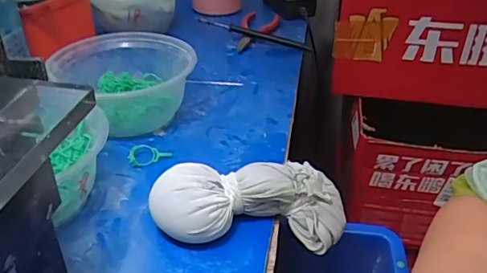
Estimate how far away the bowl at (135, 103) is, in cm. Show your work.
Edges: (45, 63), (196, 63)
Physical size ≈ 14.9 cm
Size in pixels = 196 − 45 = 151 px
Focal length ≈ 460 px
Distance = focal length × physical size / size in pixels = 460 × 14.9 / 151 = 45.4 cm
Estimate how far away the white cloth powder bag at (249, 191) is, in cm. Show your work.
Edges: (149, 195), (344, 212)
Physical size ≈ 14.1 cm
Size in pixels = √((344 − 149)² + (212 − 195)²) = 196 px
Distance = focal length × physical size / size in pixels = 460 × 14.1 / 196 = 33.1 cm
